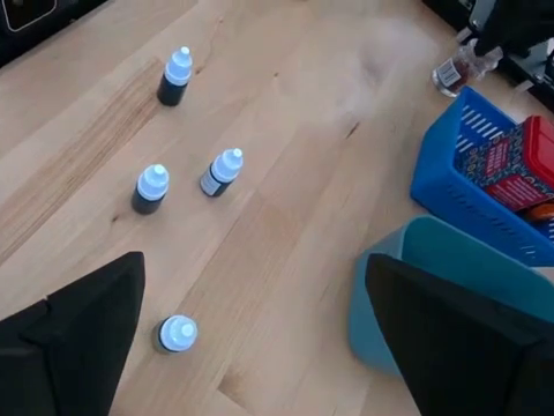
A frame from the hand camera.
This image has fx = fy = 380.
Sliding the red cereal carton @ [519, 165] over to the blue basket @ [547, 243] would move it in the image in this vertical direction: down.
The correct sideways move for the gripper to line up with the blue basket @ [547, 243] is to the right.
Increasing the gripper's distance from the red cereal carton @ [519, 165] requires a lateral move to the left.
